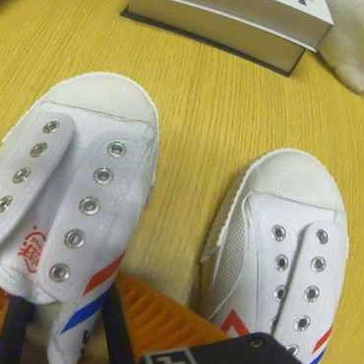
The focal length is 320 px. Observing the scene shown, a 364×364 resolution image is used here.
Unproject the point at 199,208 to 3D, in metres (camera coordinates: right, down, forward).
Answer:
(0.011, 0.019, 0.201)

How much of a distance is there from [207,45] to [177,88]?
2.79 inches

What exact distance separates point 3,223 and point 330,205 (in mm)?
165

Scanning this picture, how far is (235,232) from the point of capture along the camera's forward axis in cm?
15.6

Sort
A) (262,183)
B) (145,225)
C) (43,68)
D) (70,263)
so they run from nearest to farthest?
(70,263)
(262,183)
(145,225)
(43,68)

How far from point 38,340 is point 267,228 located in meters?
0.113

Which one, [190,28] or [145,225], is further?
[190,28]

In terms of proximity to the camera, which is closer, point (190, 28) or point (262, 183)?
point (262, 183)

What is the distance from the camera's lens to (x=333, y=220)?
6.50 inches

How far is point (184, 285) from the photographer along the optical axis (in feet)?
0.590

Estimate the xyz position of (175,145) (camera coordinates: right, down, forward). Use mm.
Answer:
(-4, -27, 216)

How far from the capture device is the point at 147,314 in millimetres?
110

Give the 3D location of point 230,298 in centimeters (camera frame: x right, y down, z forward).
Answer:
(2.6, 6.0, 14.0)

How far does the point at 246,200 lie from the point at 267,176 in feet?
0.065

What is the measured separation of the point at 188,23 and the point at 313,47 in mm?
112

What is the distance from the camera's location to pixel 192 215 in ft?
0.651

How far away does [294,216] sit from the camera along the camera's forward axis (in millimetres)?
159

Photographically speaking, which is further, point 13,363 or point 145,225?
point 145,225

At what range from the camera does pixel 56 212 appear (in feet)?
0.393

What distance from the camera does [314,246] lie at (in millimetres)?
152

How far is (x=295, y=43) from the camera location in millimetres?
235

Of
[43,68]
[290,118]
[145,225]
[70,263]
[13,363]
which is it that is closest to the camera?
[13,363]

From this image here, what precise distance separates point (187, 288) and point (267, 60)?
22.1cm
